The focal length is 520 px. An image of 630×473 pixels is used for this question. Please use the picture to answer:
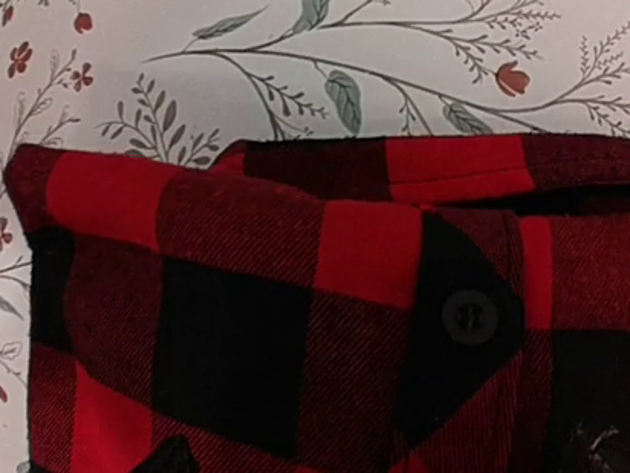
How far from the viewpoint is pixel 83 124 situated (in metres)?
0.19

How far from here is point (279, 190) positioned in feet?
0.39

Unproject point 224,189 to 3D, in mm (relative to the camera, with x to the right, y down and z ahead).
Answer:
(-21, -11, 117)

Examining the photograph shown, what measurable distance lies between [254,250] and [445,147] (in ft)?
0.20

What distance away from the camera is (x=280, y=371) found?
0.11 metres

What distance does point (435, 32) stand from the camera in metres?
0.16

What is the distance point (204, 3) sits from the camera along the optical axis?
0.595 ft

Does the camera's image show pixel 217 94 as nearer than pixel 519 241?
No

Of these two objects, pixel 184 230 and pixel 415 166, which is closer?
pixel 184 230

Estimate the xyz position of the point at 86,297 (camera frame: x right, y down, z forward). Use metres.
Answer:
(-0.061, 0.017, 0.131)

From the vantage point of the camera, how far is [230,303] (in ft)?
0.36

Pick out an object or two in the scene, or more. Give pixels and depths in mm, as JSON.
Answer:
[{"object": "flannel", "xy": [338, 335], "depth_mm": 105}]

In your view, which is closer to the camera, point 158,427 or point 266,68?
point 158,427

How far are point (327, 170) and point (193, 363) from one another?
2.47 inches

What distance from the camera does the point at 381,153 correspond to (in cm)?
14.0

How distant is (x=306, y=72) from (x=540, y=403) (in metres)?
0.12

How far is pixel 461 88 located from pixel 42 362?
0.16 meters

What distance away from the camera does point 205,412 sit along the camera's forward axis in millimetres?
112
